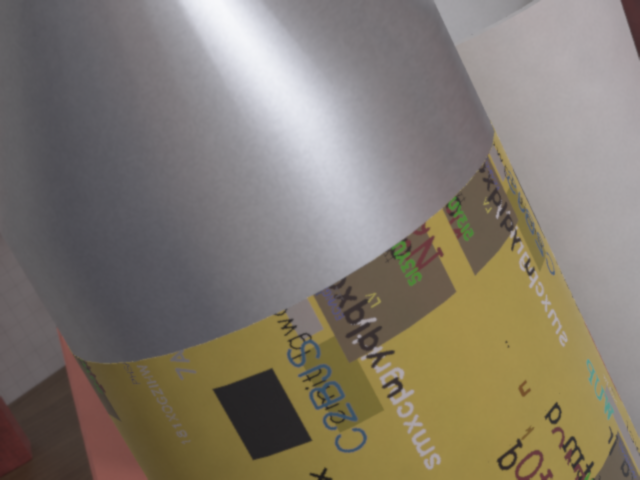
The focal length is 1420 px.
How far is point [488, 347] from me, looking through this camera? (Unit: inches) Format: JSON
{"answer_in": 7.4}
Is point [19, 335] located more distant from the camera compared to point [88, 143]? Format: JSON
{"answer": true}
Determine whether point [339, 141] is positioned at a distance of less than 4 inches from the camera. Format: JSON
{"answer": false}
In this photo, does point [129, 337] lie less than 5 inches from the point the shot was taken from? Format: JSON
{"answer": false}
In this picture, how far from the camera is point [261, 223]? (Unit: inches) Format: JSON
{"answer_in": 6.8}
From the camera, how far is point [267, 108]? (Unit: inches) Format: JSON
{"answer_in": 6.8}
